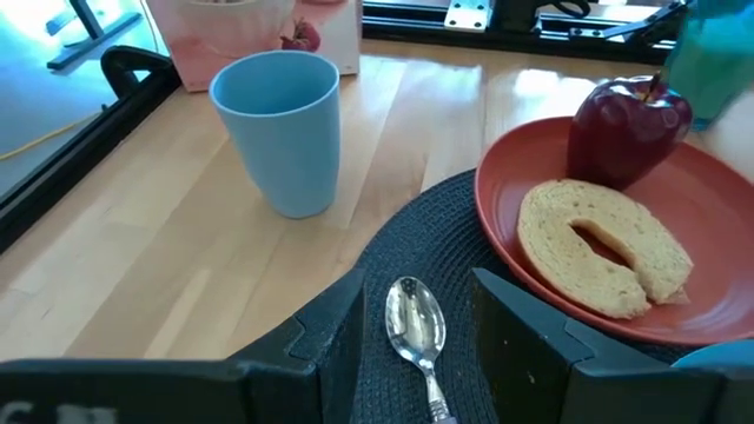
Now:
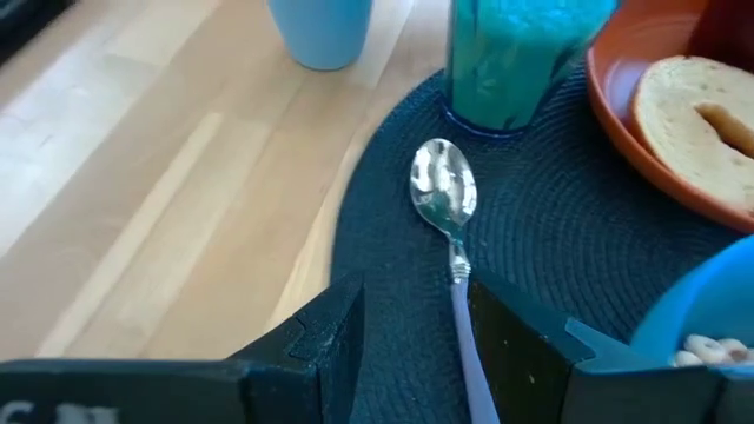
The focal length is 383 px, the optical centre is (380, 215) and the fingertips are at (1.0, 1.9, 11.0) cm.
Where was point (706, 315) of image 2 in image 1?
out of view
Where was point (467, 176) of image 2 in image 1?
[435, 312]
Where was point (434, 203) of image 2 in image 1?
[408, 342]
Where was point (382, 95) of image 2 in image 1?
[354, 236]
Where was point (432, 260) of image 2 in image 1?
[412, 397]
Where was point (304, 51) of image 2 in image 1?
[282, 201]
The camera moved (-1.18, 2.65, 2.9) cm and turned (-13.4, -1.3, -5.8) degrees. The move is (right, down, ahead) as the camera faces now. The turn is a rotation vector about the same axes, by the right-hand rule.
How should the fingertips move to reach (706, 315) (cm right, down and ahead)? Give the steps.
Same point in image 1: out of view, so can't triangulate
Depth ≈ 15.2 cm
Right of the camera ≈ 13.1 cm
Down from the camera ≈ 4.0 cm
From the fingertips = (right, down, depth) - fingertips = (13.1, 4.0, 15.2) - (1.0, 1.9, 11.0) = (12.1, 2.1, 4.2) cm
Would closing now pinch that exact spot? no
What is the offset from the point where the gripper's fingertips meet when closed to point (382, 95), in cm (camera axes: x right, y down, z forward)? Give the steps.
Same point in image 1: (354, 236)
Lens distortion: small
Without the rotation = (354, 236) rotated by (13.4, 1.3, 5.8) degrees = (365, 143)
Shift in y = 143 - 95 = 48 px
Pixels from centre = 143 - 215 = -72 px
Depth = (focal length · move down - pixels from centre · move ahead) / shift = (383 · 2.65 - (-72) · 2.9) / 48 = (1014.95 - (-208.8)) / 48 = 1223.75 / 48 = 25.5 cm
Right of the camera = (x - centre x) · depth / focal length = (382 - 380) · 25.5 / 383 = 0.1 cm
Down from the camera = (y - centre y) · depth / focal length = (95 - 215) · 25.5 / 383 = -8.0 cm
From the fingertips = (right, down, depth) - fingertips = (0.1, -8.0, 25.5) - (1.0, 1.9, 11.0) = (-0.9, -9.9, 14.5) cm
Would closing now pinch that exact spot? no
